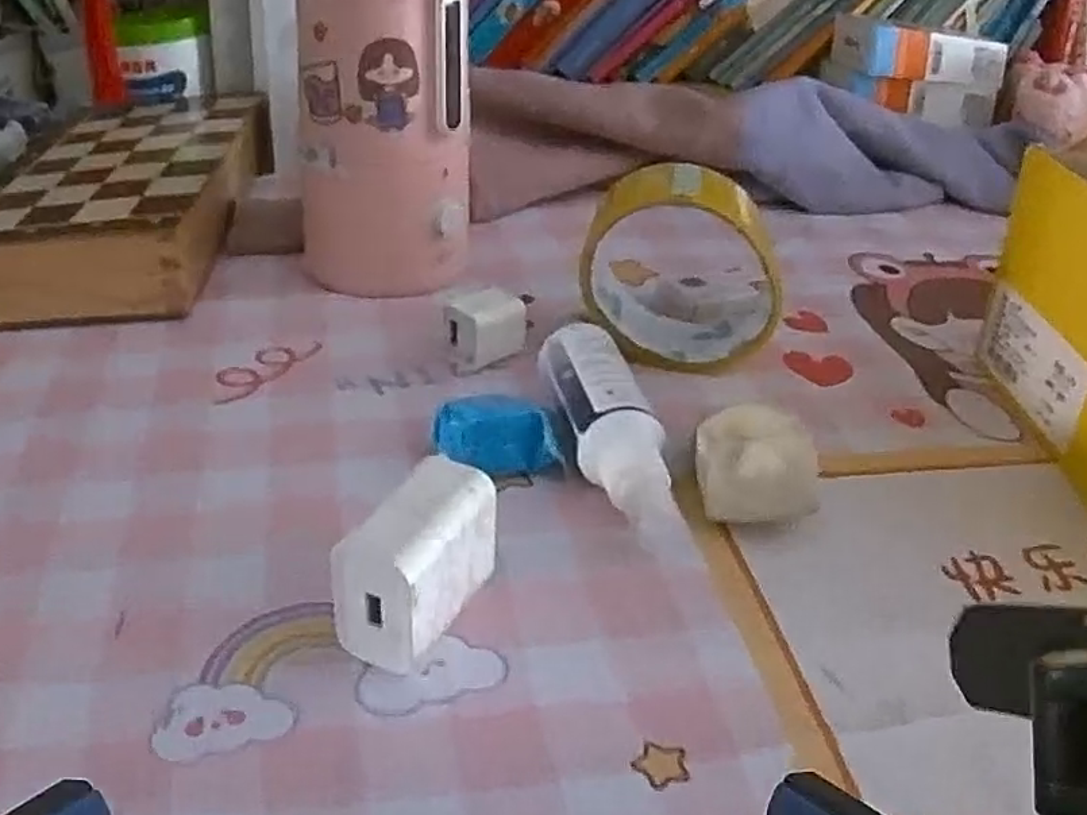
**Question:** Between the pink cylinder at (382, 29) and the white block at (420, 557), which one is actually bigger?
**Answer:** pink cylinder

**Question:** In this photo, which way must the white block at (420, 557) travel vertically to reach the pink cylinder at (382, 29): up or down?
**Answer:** up

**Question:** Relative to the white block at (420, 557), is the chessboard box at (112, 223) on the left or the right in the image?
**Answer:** left

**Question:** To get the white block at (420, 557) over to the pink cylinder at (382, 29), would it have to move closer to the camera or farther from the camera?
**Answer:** farther

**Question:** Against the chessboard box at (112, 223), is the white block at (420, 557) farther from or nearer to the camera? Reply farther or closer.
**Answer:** closer

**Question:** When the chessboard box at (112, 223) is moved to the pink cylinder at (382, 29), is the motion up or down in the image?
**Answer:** up

